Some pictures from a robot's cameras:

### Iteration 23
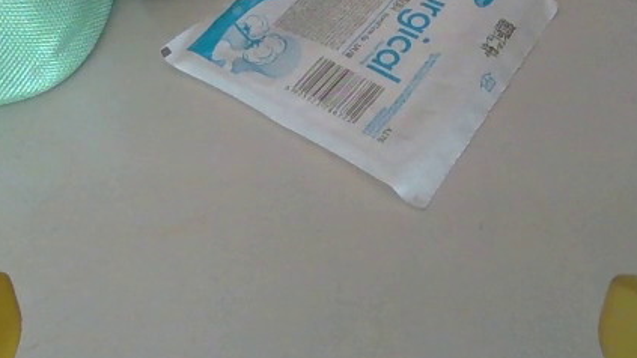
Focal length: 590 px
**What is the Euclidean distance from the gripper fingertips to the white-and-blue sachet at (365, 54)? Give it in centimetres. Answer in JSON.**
{"result_cm": 12.3}


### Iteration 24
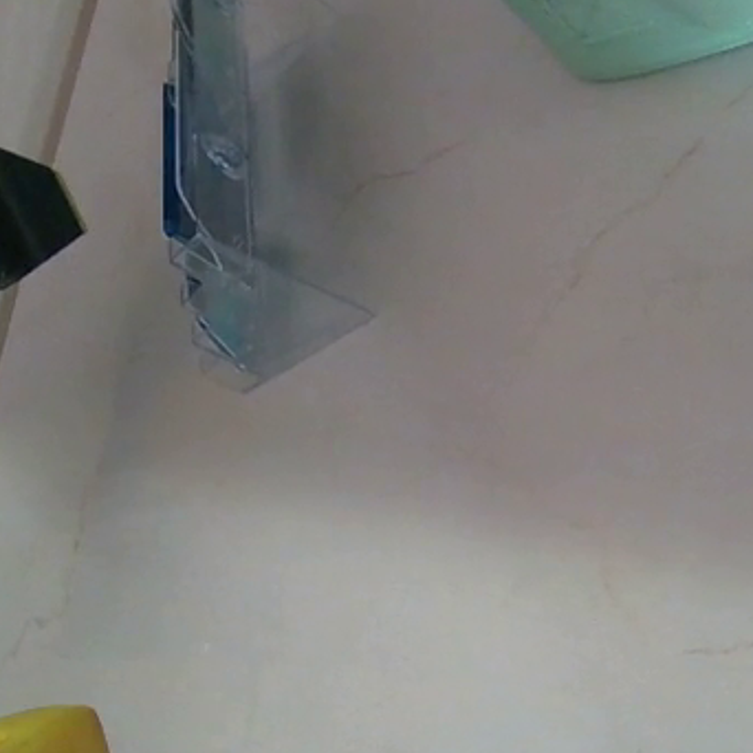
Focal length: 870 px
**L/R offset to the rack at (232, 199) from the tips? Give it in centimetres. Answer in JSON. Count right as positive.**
{"right_cm": -12.2}

